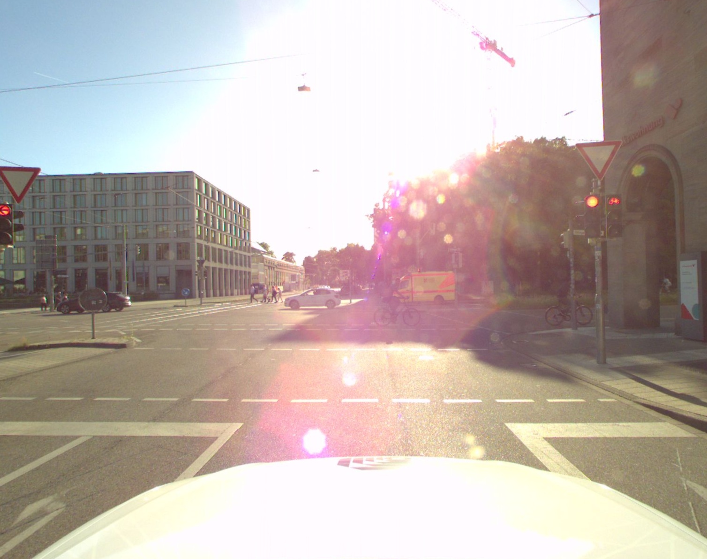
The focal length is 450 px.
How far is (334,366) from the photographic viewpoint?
8938 millimetres

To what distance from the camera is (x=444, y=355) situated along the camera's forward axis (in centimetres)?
1040

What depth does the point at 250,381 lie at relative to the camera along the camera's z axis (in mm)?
7645

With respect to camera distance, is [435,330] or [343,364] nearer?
[343,364]

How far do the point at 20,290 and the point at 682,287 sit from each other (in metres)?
94.1

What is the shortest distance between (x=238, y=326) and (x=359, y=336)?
237 inches

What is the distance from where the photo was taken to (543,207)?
4606 centimetres

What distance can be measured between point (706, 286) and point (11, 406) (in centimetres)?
1266

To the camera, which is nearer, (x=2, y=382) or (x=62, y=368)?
(x=2, y=382)

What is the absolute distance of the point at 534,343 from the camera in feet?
38.0

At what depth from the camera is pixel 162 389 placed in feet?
23.3

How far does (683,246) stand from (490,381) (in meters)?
6.91

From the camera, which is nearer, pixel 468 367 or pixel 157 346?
pixel 468 367

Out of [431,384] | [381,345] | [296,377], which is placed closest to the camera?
[431,384]

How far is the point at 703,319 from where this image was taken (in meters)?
9.54

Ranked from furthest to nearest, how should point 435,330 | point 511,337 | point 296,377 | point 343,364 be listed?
point 435,330, point 511,337, point 343,364, point 296,377

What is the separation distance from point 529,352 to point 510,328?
18.7ft

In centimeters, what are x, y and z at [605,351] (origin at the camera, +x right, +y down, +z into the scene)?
(545, 153, 962)

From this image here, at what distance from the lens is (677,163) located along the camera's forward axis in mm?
10779

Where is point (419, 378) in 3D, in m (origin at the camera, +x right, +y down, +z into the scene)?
(1.12, 1.65, 7.67)

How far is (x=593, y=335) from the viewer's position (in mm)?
12079

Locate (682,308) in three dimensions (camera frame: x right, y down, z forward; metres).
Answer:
(7.63, 0.67, 10.27)

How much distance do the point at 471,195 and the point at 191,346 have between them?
3515 centimetres
